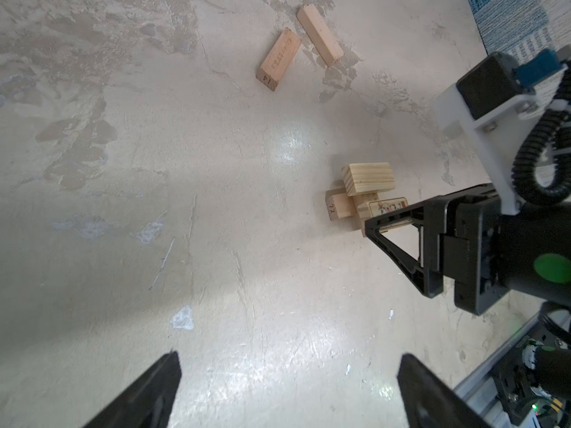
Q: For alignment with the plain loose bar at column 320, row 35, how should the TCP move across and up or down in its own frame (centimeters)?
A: Right: 4.5 cm; up: 13.4 cm.
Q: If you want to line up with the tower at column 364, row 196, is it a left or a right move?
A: Right.
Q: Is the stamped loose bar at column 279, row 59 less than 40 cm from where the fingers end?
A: Yes.
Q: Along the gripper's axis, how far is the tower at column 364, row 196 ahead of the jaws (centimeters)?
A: 17.4 cm.
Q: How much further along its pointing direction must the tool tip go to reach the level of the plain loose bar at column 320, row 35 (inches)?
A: 12.1 in.
